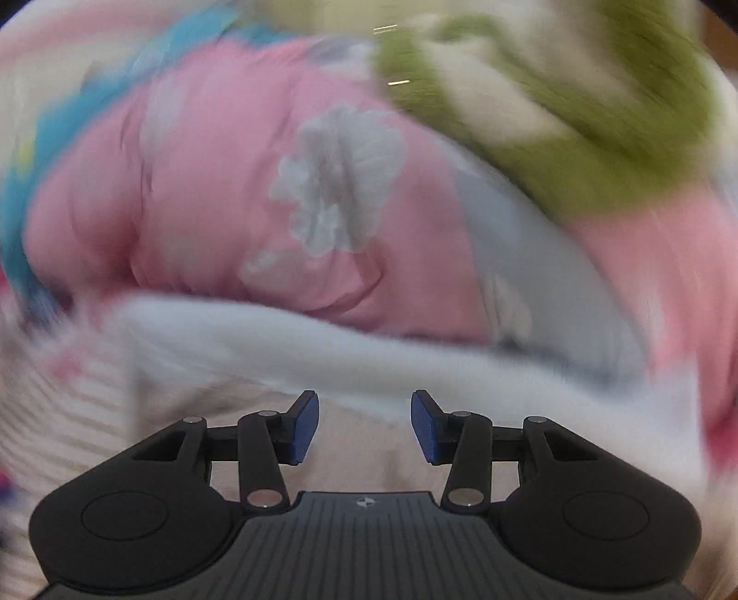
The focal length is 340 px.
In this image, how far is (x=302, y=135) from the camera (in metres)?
0.201

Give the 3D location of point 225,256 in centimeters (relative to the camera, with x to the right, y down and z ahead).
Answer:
(-10.1, -4.5, 22.9)

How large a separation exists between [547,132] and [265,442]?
7.63 inches

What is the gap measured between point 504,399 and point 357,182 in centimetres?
15.4

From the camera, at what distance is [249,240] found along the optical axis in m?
0.219

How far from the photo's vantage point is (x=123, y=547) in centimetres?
3.6

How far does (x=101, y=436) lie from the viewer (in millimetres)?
169

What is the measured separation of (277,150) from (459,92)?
120 millimetres

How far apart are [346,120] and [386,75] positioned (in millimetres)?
53

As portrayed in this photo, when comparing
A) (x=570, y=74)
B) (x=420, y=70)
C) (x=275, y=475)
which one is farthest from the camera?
(x=420, y=70)

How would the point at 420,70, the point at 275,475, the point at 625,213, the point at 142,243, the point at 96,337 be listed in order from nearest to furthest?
the point at 275,475 → the point at 625,213 → the point at 420,70 → the point at 96,337 → the point at 142,243

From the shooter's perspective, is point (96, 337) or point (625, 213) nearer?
point (625, 213)

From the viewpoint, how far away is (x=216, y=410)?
199 mm

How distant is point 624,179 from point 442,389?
0.157 metres

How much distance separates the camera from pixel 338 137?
0.200 meters

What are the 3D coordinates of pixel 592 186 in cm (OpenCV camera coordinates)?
(12.5, -7.4, 15.2)

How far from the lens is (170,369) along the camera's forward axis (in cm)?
21.0

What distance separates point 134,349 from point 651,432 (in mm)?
348

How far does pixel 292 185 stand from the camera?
0.207m

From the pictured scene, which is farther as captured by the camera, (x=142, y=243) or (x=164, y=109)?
(x=142, y=243)

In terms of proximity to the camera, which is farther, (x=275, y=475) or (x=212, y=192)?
(x=212, y=192)

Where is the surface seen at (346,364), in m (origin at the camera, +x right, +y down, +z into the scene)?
(-0.012, 0.025, 0.191)

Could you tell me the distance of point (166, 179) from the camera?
0.209 m
